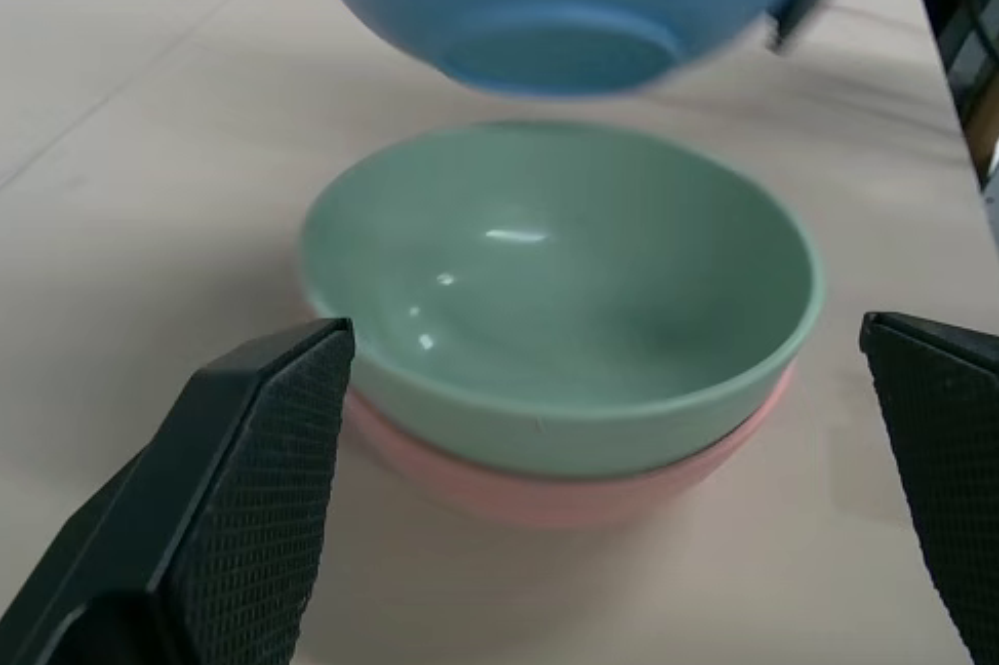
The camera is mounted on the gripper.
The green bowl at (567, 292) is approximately 129 millimeters in width.
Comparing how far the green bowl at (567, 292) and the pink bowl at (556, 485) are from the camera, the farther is the green bowl.
